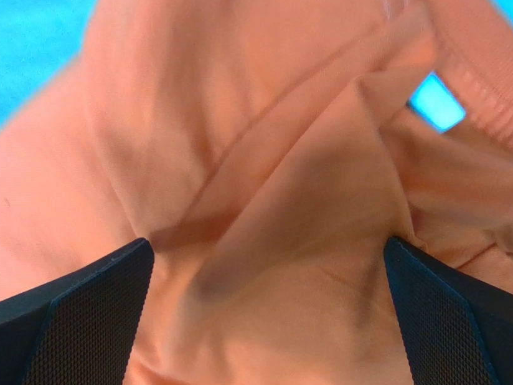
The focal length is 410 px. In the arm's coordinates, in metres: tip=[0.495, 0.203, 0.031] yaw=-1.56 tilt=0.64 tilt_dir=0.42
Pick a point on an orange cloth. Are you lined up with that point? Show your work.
Orange cloth: at (223, 139)
Spot straight below the gripper: (273, 242)
Offset right in the image ≈ -0.019 m
Offset up in the image ≈ 0.039 m
Image right, in the arm's axes = (cos(yaw), sin(yaw)) = (cos(-1.56), sin(-1.56)) = (0.011, -1.000)
Image up, in the arm's axes = (-sin(yaw), cos(yaw)) = (1.000, 0.011)
Move = offset right × image right + offset up × image up = -0.019 × (0.011, -1.000) + 0.039 × (1.000, 0.011) = (0.039, 0.019) m
Target = tip + move = (0.495, 0.203) + (0.039, 0.019) = (0.534, 0.222) m
Distance to move = √(0.039² + 0.019²) = 0.043 m
Lined up (within 0.02 m)? 0.043 ≥ 0.02, so no
